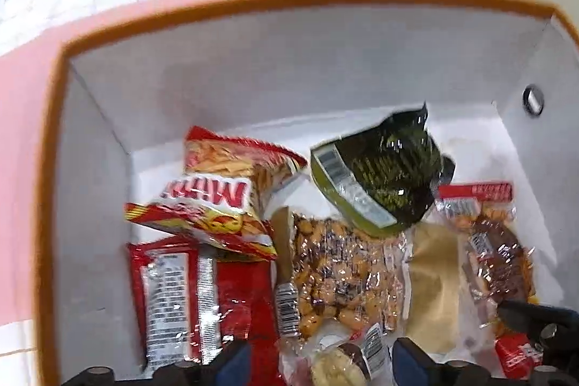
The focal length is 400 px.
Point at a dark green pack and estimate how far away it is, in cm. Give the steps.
Position in the image: (384, 173)
Endpoints: (329, 201), (442, 154)
Size in the image = sqrt((442 - 329)^2 + (201 - 154)^2) = 122 px
Physical size: about 8.0 cm
Depth = focal length * physical size / size in the image = 400 * 8.0 / 122 = 26.2 cm
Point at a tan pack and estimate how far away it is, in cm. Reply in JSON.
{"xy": [432, 290], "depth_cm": 21.4}
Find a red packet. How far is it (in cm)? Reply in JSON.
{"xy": [191, 301], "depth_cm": 20.4}
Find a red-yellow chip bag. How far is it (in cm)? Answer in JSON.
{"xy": [212, 199], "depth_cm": 18.9}
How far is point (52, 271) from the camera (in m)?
0.129
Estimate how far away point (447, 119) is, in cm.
28.3
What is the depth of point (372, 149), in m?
0.235
